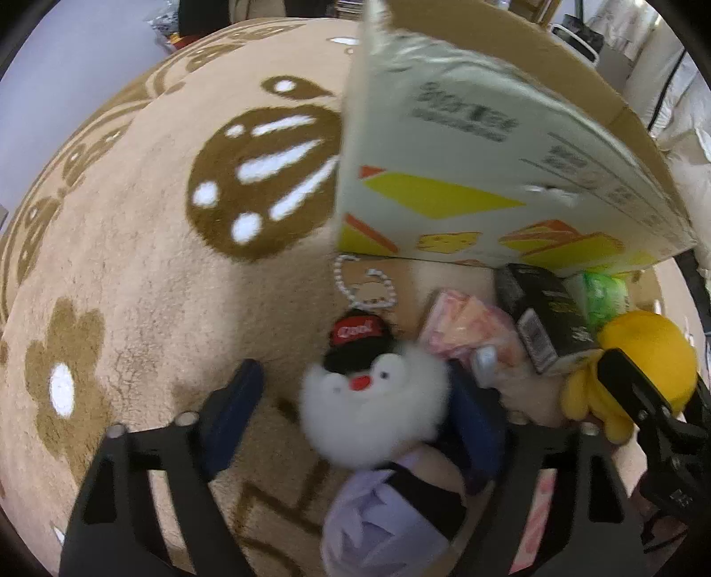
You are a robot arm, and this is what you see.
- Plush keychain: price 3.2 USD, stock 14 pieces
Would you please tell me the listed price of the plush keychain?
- The listed price of the plush keychain is 3.2 USD.
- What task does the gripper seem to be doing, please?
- Picking up a fluffy plush toy
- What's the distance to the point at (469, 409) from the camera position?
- 7.9 cm.
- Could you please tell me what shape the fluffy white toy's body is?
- Roughly round
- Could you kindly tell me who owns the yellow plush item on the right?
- I'm sorry, but I can't tell who owns it from the photo.
